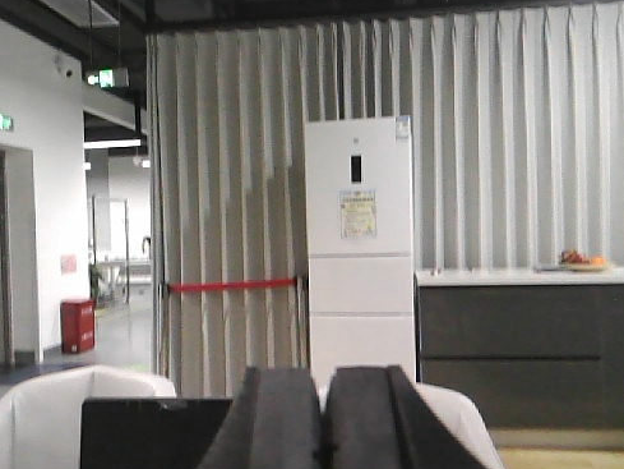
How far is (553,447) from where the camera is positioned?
3332 mm

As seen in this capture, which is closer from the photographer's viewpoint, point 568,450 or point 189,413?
point 189,413

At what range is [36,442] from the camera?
129.0cm

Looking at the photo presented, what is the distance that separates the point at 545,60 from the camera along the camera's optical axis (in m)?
3.89

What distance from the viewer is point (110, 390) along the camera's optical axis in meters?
1.34

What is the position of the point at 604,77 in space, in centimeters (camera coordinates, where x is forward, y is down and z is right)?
(381.1, -94.0, 175.1)

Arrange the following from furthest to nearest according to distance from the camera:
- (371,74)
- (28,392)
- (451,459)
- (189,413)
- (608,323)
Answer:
(371,74) → (608,323) → (28,392) → (189,413) → (451,459)

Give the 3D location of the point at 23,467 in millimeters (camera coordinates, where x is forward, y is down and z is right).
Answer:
(1274, 470, -583)

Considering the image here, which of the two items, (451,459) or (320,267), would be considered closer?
(451,459)

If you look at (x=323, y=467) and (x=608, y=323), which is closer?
(x=323, y=467)

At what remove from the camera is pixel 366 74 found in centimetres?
412.6

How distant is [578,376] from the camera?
331.5 centimetres

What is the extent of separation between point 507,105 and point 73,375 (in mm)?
3282

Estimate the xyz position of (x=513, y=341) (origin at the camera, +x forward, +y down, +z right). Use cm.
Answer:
(337.1, 57.5, 108.1)

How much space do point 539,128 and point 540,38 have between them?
1.782 ft

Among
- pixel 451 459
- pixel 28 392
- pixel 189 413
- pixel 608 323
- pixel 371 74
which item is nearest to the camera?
pixel 451 459

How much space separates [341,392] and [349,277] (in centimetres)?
330.8

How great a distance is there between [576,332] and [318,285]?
1383 mm

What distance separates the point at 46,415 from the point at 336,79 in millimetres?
3229

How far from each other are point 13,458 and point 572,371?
112.50 inches

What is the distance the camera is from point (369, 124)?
11.023 ft

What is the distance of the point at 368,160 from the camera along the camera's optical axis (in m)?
3.36

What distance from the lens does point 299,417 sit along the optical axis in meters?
0.10
